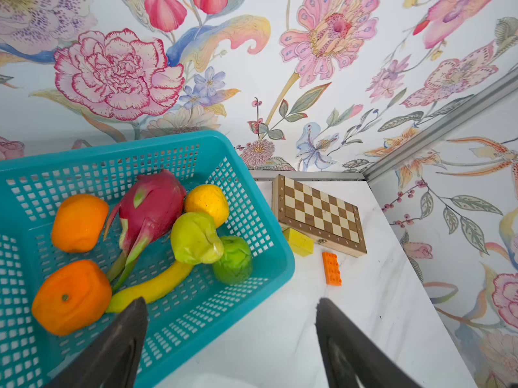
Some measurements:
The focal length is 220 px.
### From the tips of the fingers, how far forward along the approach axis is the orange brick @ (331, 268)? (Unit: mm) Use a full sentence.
Ignoring sideways offset, the orange brick @ (331, 268) is ahead of the fingertips along the gripper's axis by 280 mm.

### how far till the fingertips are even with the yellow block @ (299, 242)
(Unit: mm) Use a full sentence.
The along-axis distance from the fingertips to the yellow block @ (299, 242) works out to 289 mm.

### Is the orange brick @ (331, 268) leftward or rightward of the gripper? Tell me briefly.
The orange brick @ (331, 268) lies to the gripper's right.

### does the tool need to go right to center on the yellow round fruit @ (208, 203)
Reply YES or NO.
NO

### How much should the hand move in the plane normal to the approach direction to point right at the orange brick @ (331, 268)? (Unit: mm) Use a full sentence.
The gripper should go 218 mm to the right and 265 mm down.

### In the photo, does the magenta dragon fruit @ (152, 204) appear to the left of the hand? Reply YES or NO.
YES

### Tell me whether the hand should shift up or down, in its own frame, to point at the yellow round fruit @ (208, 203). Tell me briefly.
You'd move down.

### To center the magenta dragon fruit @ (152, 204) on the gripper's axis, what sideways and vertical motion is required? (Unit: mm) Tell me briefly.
Move 108 mm to the left and 70 mm down.

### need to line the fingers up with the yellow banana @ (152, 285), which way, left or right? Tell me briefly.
The yellow banana @ (152, 285) is positioned to the gripper's left.

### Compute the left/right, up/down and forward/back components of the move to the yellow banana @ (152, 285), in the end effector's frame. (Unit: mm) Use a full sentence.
You'd move 107 mm to the left, 161 mm down and 154 mm forward.

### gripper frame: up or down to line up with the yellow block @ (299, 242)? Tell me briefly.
Shift down.

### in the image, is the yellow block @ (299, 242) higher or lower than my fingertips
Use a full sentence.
In the image, the yellow block @ (299, 242) appears higher than the fingertips.

